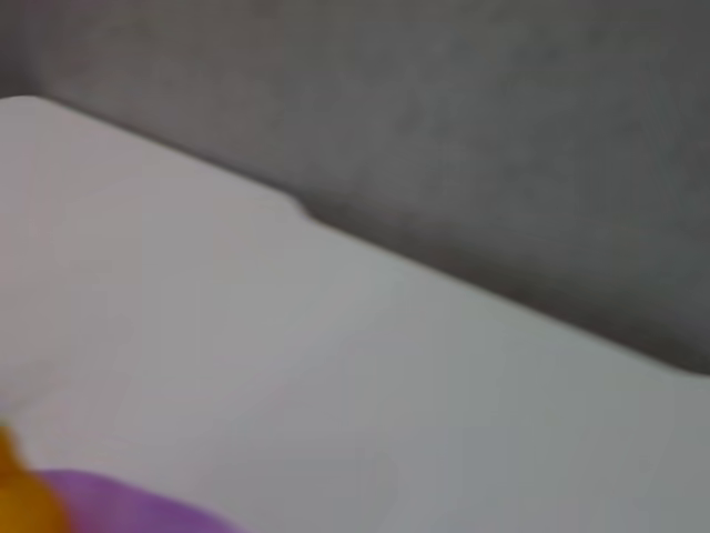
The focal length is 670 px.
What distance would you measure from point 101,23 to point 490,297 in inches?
21.73

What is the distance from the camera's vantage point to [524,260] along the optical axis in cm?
56.9

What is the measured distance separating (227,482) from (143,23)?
1.815 feet

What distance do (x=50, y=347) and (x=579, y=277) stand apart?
39.6 cm

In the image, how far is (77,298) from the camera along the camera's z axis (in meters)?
0.488

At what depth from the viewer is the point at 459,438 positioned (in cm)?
41.1

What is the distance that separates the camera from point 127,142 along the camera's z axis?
741mm

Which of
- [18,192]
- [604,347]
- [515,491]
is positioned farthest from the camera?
[18,192]

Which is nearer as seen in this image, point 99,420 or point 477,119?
point 99,420

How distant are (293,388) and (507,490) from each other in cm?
14.3

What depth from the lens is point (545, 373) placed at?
0.470m

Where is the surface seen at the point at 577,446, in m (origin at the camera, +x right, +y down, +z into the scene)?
(0.132, 0.110, 0.416)

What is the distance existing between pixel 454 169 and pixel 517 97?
8.5cm

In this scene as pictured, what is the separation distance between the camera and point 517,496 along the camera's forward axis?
378 millimetres

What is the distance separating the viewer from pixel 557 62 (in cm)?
48.5

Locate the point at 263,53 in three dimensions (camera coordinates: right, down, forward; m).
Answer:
(-0.095, -0.205, 0.645)

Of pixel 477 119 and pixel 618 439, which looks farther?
pixel 477 119

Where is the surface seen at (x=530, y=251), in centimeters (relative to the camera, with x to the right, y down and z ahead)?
(14.1, -1.4, 56.3)

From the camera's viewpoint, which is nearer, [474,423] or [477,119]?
[474,423]

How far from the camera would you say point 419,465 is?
38.8cm

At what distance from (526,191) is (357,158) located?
0.169 m

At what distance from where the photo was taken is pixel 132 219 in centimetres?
59.4

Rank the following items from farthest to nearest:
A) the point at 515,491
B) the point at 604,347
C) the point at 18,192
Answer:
the point at 18,192 → the point at 604,347 → the point at 515,491
